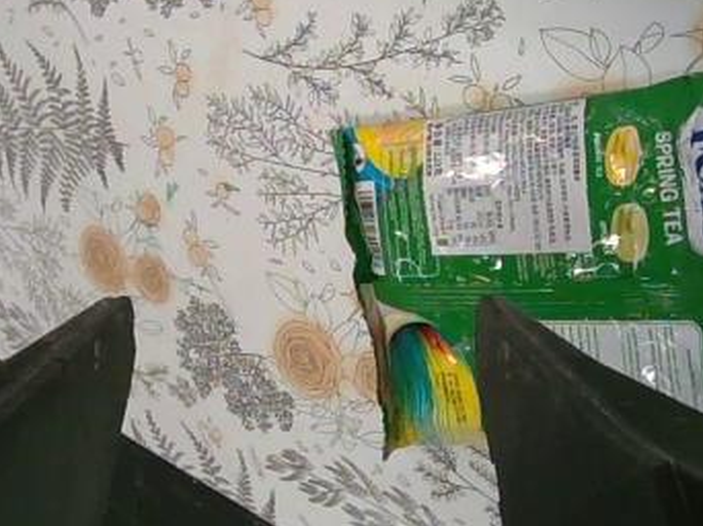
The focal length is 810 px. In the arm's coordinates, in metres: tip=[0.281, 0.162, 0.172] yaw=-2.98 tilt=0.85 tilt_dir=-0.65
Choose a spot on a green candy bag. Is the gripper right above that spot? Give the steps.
Green candy bag: at (634, 216)
Where the gripper would land: (579, 170)
Error right in the image ≈ 0.018 m
Error up in the image ≈ -0.011 m
Image right, in the arm's axes = (cos(yaw), sin(yaw)) = (cos(-2.98), sin(-2.98)) = (-0.987, -0.161)
Image up, in the arm's axes = (-sin(yaw), cos(yaw)) = (0.161, -0.987)
Move = error right × image right + error up × image up = 0.018 × (-0.987, -0.161) + (-0.011) × (0.161, -0.987) = (-0.020, 0.008) m
Target = tip + move = (0.281, 0.162) + (-0.020, 0.008) = (0.261, 0.170) m
Length of the move = √((-0.020)² + 0.008²) = 0.022 m
Lined up (within 0.02 m)? 0.022 ≥ 0.02, so no
